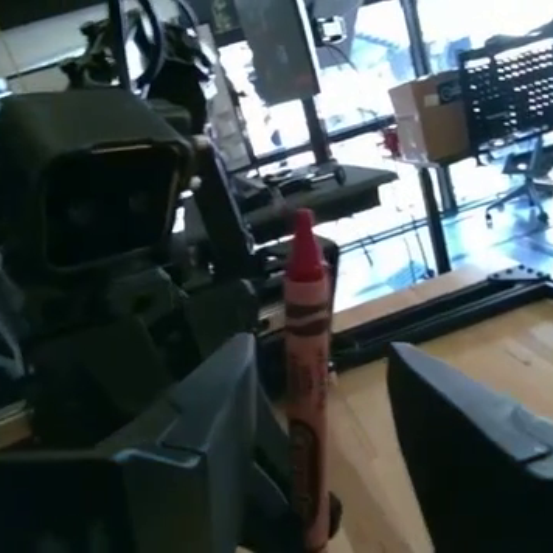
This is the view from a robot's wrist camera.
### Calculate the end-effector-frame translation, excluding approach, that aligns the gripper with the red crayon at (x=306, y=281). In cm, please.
0.7 centimetres to the left, 2.2 centimetres up

